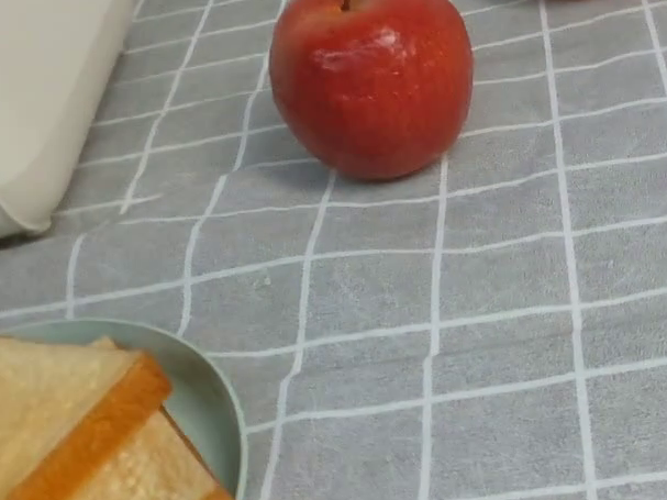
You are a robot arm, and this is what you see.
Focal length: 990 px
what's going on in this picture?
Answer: a red apple and some sliced bread on a plate sit on a grey cloth with white grid lines, with part of a white object at the upper left.
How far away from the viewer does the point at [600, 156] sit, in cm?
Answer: 39
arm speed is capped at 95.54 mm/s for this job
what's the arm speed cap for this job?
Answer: 95.54 mm/s
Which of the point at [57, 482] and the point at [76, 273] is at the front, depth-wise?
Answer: point at [57, 482]
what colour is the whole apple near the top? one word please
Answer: red
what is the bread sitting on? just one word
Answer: plate
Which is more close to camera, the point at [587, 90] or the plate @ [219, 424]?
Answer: plate @ [219, 424]
